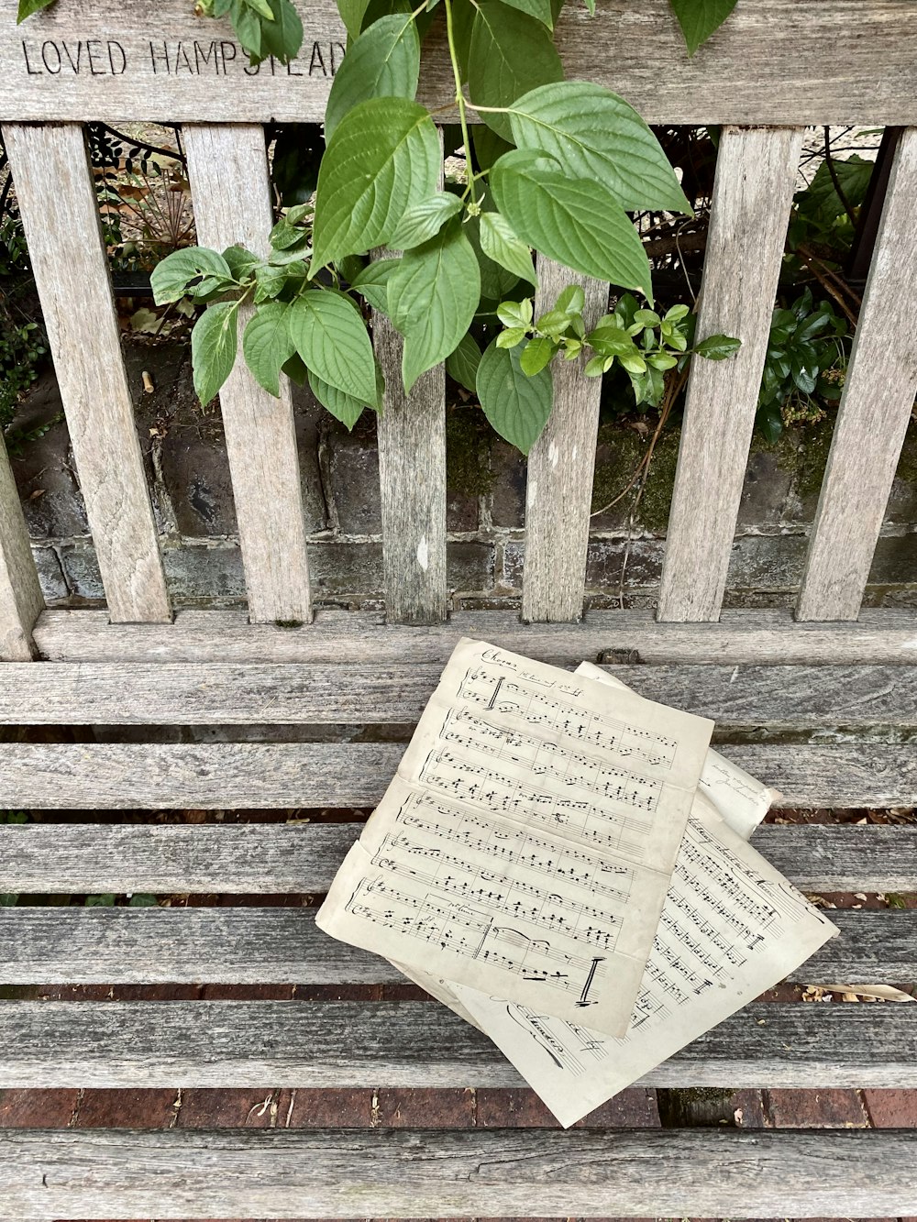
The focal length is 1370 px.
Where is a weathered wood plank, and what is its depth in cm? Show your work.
Position in the image: (241, 396)
Edge pixels: (223, 128), (281, 620)
Size in the image = sqrt((281 - 223)^2 + (620 - 128)^2) = 495 px
Physical size ≈ 36.8 cm
Depth = focal length * physical size / size in the image = 1370 * 36.8 / 495 = 101.9 cm
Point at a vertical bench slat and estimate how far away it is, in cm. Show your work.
Position in the image: (410, 481)
Edge pixels: (417, 621), (439, 129)
Size in the image = sqrt((439 - 417)^2 + (621 - 129)^2) = 492 px
Physical size ≈ 37.7 cm
Depth = focal length * physical size / size in the image = 1370 * 37.7 / 492 = 105.0 cm
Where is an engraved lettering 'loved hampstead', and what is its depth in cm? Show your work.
Position in the image: (169, 58)
Edge pixels: (22, 55), (340, 60)
Size in the image = sqrt((340 - 22)^2 + (60 - 55)^2) = 318 px
Physical size ≈ 20.5 cm
Depth = focal length * physical size / size in the image = 1370 * 20.5 / 318 = 88.3 cm
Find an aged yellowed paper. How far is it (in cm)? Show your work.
Position in the image: (527, 839)
Edge pixels: (432, 974), (626, 692)
Size in the image = sqrt((626 - 432)^2 + (974 - 692)^2) = 342 px
Physical size ≈ 23.7 cm
Depth = focal length * physical size / size in the image = 1370 * 23.7 / 342 = 94.9 cm
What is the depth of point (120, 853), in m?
1.025
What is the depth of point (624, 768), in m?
0.986
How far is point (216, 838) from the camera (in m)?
1.035
